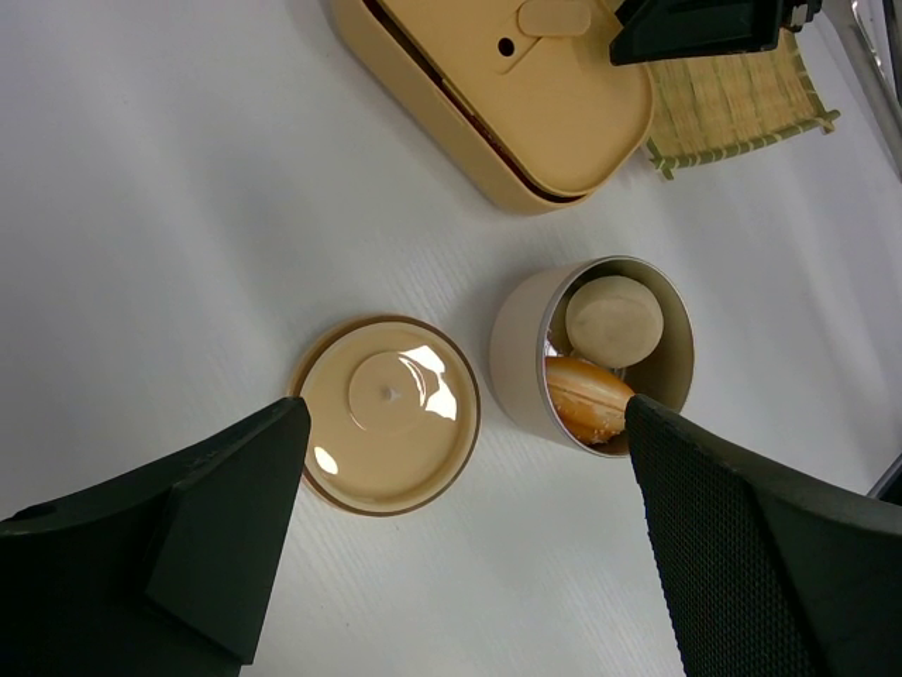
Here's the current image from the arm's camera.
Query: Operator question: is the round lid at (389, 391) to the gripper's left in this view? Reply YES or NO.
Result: YES
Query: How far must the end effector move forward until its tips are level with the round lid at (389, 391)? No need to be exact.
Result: 9 centimeters
